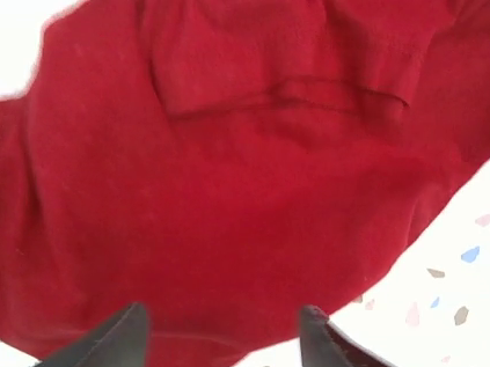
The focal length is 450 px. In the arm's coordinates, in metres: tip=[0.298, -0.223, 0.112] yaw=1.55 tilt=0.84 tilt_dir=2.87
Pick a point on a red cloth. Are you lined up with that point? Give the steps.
Red cloth: at (234, 134)
Where the gripper would land if it went straight down: (181, 279)
Offset right in the image ≈ 0.026 m
Offset up in the image ≈ 0.076 m
Image right, in the arm's axes = (cos(yaw), sin(yaw)) = (cos(1.55), sin(1.55)) = (0.021, 1.000)
Image up, in the arm's axes = (-sin(yaw), cos(yaw)) = (-1.000, 0.021)
Move = offset right × image right + offset up × image up = 0.026 × (0.021, 1.000) + 0.076 × (-1.000, 0.021) = (-0.075, 0.028) m
Goal = tip + move = (0.298, -0.223) + (-0.075, 0.028) = (0.223, -0.195) m
Length of the move = √((-0.075)² + 0.028²) = 0.080 m
Lined up (within 0.02 m)? 0.080 ≥ 0.02, so no
